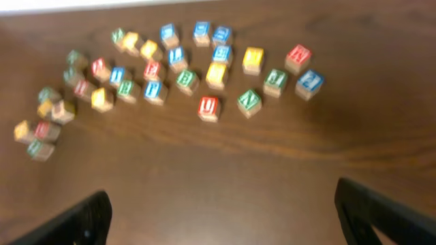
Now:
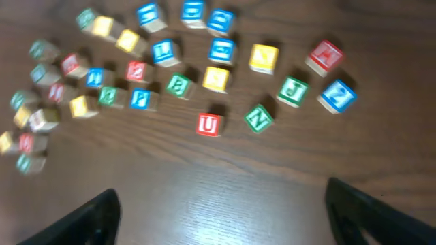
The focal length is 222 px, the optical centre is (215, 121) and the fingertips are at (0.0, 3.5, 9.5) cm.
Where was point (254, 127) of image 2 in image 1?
[245, 106]
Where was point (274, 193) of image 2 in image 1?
[265, 169]
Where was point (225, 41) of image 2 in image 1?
[223, 46]
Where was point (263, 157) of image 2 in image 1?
[253, 136]
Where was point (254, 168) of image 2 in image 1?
[245, 147]
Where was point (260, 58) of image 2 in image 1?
[250, 58]
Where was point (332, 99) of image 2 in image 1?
[305, 82]
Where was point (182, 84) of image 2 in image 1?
[189, 75]
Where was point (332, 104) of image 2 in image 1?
[305, 85]
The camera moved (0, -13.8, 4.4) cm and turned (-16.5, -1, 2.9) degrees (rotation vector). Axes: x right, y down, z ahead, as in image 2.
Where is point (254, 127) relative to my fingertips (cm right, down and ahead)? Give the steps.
In image 1: (245, 106)
Lens distortion: small
Without the rotation = (245, 106) rotated by (16.5, 1, -2.9) degrees = (249, 37)
Parallax in y = 37 - 127 = -90 px
Pixels from centre = 37 - 121 = -84 px
Depth = (focal length × move down - pixels from centre × move ahead) / parallax = (222 × (-13.8) - (-84) × 4.4) / (-90) = (-3063.6 - (-369.6)) / (-90) = -2694 / (-90) = 29.9 cm
Right of the camera = (x - centre x) × depth / focal length = (254 - 215) × 29.9 / 222 = 5.3 cm
Down from the camera = (y - centre y) × depth / focal length = (127 - 121) × 29.9 / 222 = 0.8 cm
Offset = (right, down, depth) - fingertips = (5.3, 0.8, 29.9) - (0.0, 3.5, 9.5) = (5.3, -2.7, 20.4) cm
Would the fingertips close on that exact spot? no
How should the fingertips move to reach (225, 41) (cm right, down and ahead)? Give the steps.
In image 1: (223, 46)
Lens distortion: small
Without the rotation = (223, 46) rotated by (16.5, 1, -2.9) degrees = (222, -36)
Parallax in y = -36 - 41 = -77 px
Pixels from centre = -36 - 121 = -157 px
Depth = (focal length × move down - pixels from centre × move ahead) / parallax = (222 × (-13.8) - (-157) × 4.4) / (-77) = (-3063.6 - (-690.8)) / (-77) = -2372.8 / (-77) = 30.8 cm
Right of the camera = (x - centre x) × depth / focal length = (225 - 215) × 30.8 / 222 = 1.4 cm
Down from the camera = (y - centre y) × depth / focal length = (41 - 121) × 30.8 / 222 = -11.1 cm
Offset = (right, down, depth) - fingertips = (1.4, -11.1, 30.8) - (0.0, 3.5, 9.5) = (1.4, -14.6, 21.3) cm
Would the fingertips close on that exact spot? no
